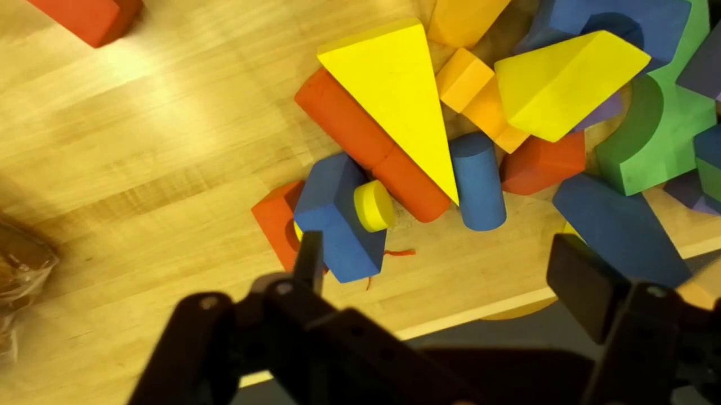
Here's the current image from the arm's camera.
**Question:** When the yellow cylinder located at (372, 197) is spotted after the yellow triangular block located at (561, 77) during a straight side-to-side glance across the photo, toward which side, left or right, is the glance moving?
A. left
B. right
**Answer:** A.

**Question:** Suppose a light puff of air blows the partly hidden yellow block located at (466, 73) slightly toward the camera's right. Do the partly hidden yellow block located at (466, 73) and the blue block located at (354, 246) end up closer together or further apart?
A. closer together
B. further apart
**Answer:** B.

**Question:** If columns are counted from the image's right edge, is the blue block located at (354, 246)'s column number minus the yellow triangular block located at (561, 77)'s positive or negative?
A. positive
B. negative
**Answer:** A.

